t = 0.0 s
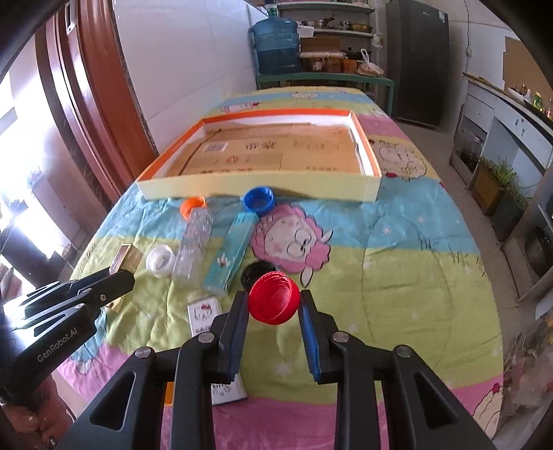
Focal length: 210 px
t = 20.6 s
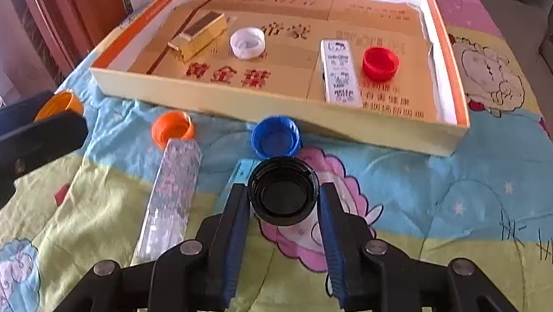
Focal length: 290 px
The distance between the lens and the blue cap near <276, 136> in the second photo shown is 193 mm.
